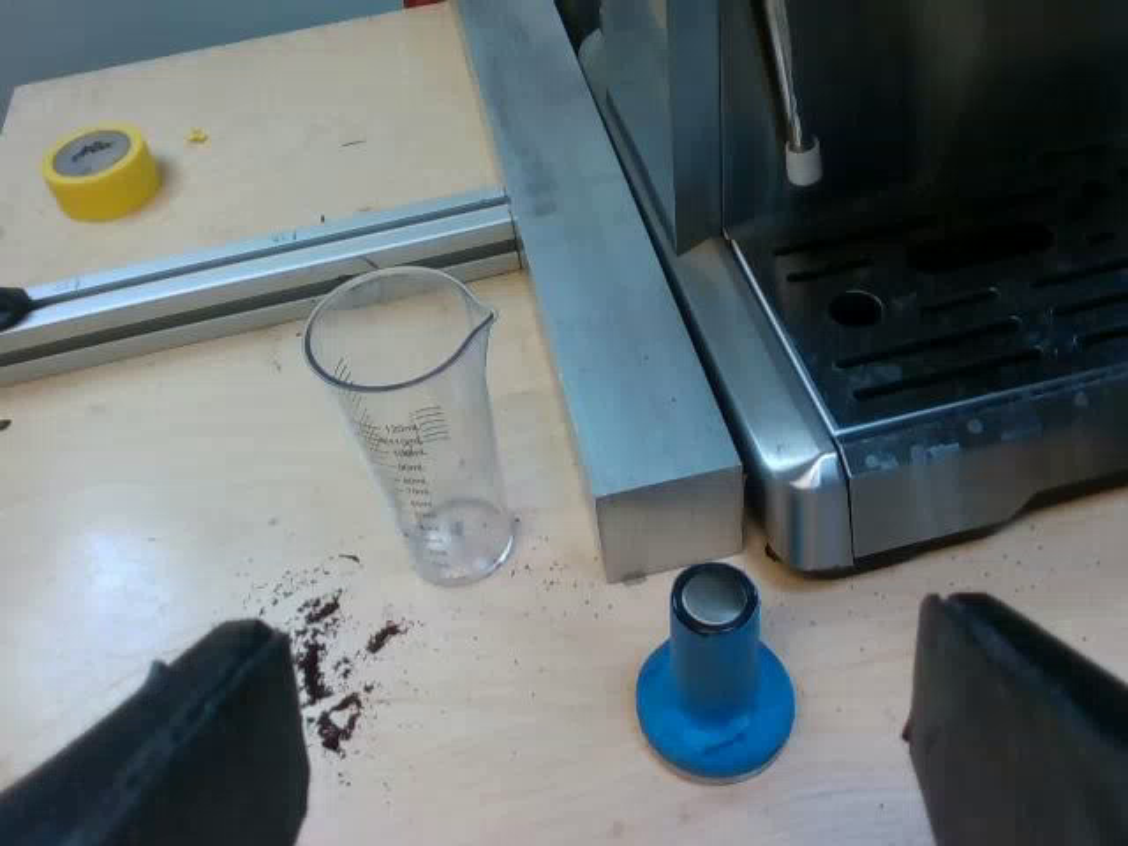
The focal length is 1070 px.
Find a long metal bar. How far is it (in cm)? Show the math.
Position in the image: (589, 265)
Edges: (536, 293), (657, 261)
Span in pixels = sqrt((657 - 536)**2 + (293 - 261)**2) = 125 px
Physical span ~ 5.0 cm
Depth = focal length * physical span / span in pixels = 1070 * 5.0 / 125 = 42.8 cm
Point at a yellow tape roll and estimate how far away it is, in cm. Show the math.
Position in the image: (104, 173)
Edges: (55, 198), (150, 151)
Span in pixels = sqrt((150 - 55)**2 + (198 - 151)**2) = 106 px
Physical span ~ 5.5 cm
Depth = focal length * physical span / span in pixels = 1070 * 5.5 / 106 = 55.5 cm
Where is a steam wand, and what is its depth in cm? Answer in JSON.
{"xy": [794, 108], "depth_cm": 37.9}
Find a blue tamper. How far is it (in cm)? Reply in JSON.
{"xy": [716, 679], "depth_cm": 31.3}
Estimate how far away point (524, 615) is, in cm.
38.6
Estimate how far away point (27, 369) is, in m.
0.49
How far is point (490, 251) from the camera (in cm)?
49.8
